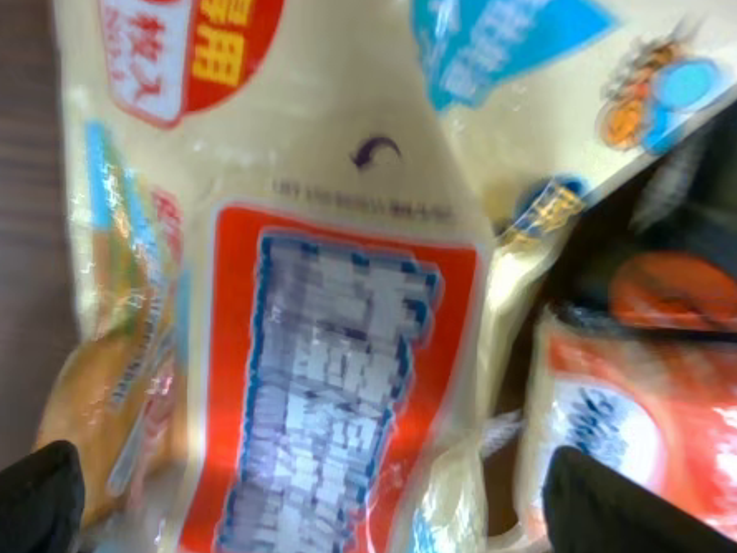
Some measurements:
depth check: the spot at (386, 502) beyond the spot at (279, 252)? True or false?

True

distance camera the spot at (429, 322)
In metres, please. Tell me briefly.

In this image, the depth of the spot at (429, 322) is roughly 0.093 m.

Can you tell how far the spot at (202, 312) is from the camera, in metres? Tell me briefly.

The estimated depth of the spot at (202, 312) from the camera is 0.094 m.

